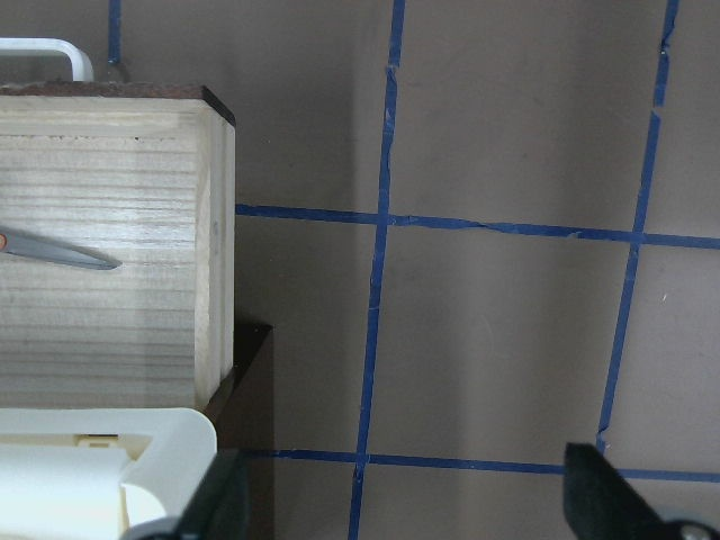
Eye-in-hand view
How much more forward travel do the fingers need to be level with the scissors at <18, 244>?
Roughly 0.208m.
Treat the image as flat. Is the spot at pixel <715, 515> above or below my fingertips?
In the image, the spot at pixel <715, 515> is below the fingertips.
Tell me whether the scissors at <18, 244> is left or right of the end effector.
Left, as far as I can tell.
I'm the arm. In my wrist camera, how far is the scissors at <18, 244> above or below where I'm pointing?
The scissors at <18, 244> is 0.053m up.
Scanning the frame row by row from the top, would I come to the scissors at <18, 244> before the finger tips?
Yes.
